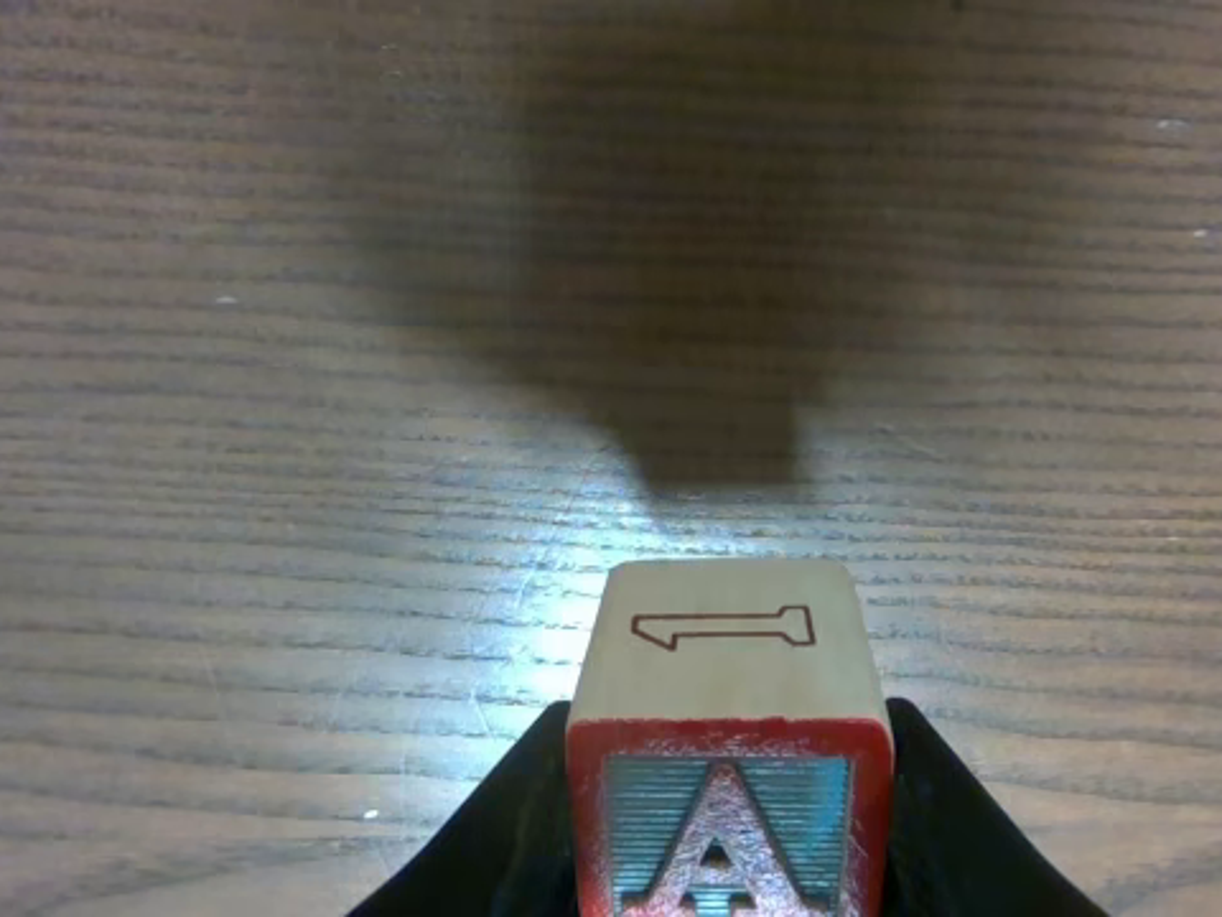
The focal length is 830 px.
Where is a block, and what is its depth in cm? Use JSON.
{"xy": [731, 729], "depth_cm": 7.3}
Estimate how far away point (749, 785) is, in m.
0.074
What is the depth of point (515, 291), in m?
0.126
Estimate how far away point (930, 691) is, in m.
0.150
